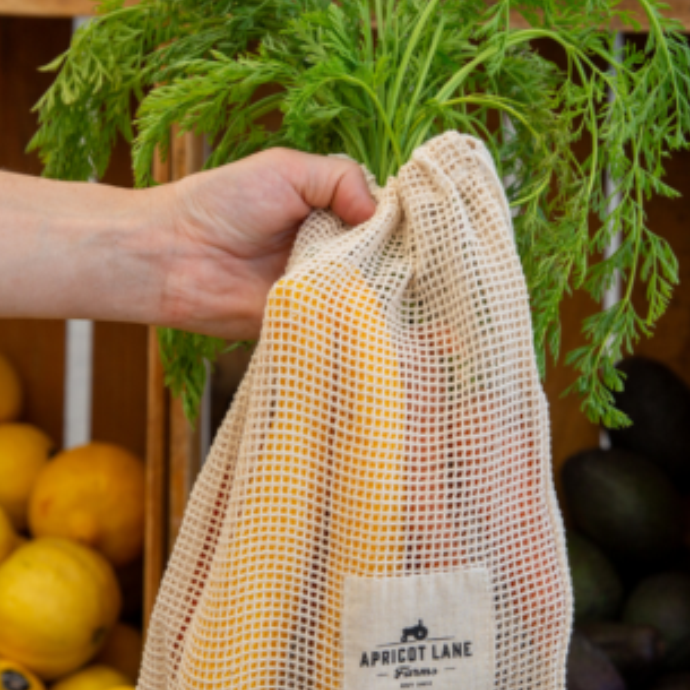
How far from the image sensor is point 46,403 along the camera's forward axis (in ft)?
5.84

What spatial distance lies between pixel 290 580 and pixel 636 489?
2.60 ft

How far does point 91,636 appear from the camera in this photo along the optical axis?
1457 millimetres

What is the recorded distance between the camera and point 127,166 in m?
1.70

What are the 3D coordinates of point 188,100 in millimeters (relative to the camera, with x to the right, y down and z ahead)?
(-104, -163, 908)

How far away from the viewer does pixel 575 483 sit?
1563mm

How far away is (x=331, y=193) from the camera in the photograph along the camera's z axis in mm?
902

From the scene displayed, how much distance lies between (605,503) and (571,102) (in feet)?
2.36

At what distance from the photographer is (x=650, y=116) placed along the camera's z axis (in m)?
0.91

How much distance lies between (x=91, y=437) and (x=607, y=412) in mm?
1013

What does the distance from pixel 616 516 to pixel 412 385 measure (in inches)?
30.6

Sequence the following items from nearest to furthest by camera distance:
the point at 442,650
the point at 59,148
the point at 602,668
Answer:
the point at 442,650, the point at 59,148, the point at 602,668

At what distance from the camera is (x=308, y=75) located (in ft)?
2.88

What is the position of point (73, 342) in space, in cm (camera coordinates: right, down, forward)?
(-35, 0, 177)

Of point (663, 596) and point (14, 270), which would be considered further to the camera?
point (663, 596)

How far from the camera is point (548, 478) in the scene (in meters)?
0.84

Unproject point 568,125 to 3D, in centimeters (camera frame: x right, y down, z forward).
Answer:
(16, -15, 94)

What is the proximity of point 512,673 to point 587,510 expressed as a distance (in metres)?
0.72

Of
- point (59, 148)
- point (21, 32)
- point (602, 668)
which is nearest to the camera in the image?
point (59, 148)

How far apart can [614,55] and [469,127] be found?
0.37 feet

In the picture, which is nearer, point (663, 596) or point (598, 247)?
point (598, 247)

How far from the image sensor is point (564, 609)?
85cm

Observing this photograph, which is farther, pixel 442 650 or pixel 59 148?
pixel 59 148
